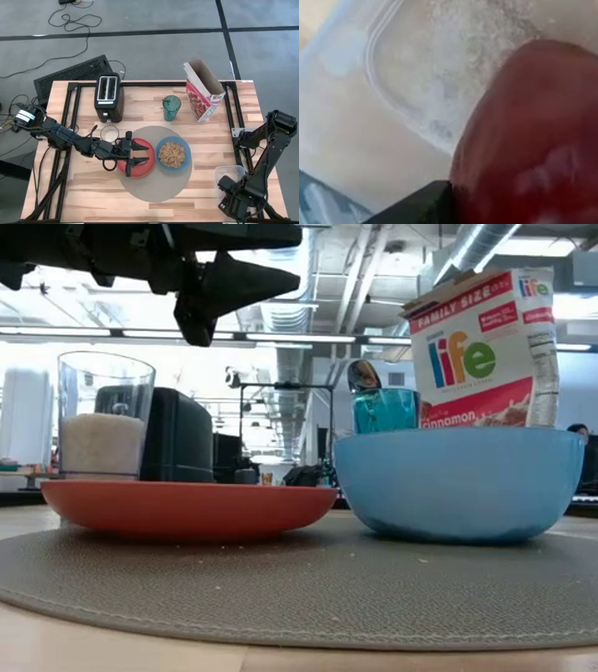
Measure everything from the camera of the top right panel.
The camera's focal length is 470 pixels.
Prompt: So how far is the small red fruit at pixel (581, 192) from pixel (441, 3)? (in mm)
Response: About 77 mm

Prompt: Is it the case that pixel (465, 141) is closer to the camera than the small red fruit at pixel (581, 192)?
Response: No

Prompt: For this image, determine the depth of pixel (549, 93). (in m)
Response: About 0.099 m

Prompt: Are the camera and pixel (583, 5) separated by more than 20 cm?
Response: No

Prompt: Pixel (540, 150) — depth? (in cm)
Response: About 8.7 cm

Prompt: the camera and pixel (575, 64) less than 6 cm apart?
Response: No

